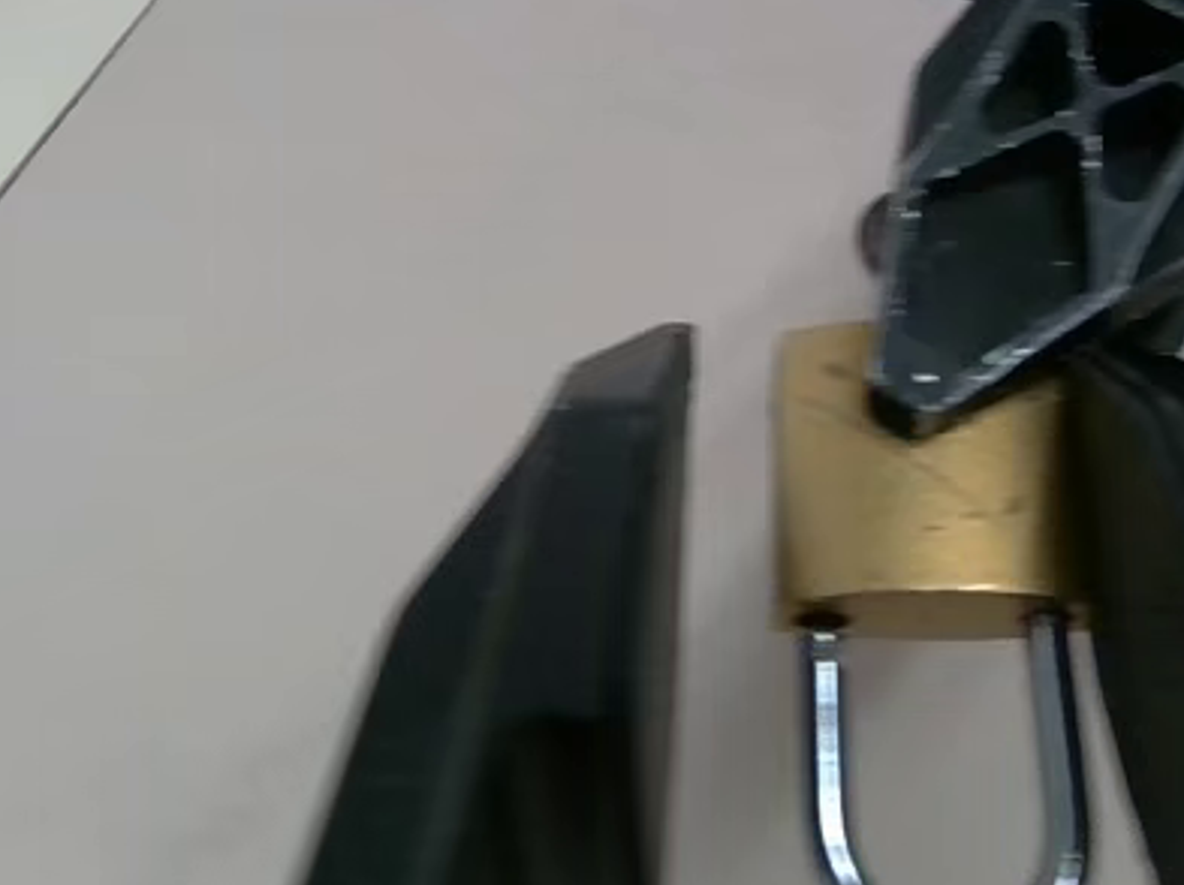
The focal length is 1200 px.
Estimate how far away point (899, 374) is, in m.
0.09
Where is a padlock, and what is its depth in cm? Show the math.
Position in the image: (935, 537)
Edges: (807, 653), (1069, 646)
Size in the image = sqrt((1069 - 807)^2 + (653 - 646)^2) = 262 px
Actual size: about 1.9 cm
Distance = focal length * actual size / size in the image = 1200 * 1.9 / 262 = 8.7 cm
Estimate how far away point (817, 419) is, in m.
0.09
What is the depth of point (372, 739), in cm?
6.4
